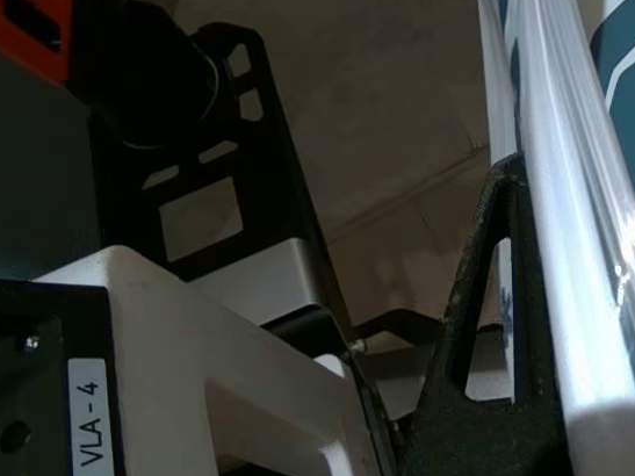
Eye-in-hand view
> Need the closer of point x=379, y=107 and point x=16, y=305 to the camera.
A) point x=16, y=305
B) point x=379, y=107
A)
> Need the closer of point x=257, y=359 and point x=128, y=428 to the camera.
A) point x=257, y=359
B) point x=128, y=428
B)
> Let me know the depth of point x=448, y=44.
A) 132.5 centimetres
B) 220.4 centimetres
A)
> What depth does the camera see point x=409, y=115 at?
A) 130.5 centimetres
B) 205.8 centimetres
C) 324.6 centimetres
A)
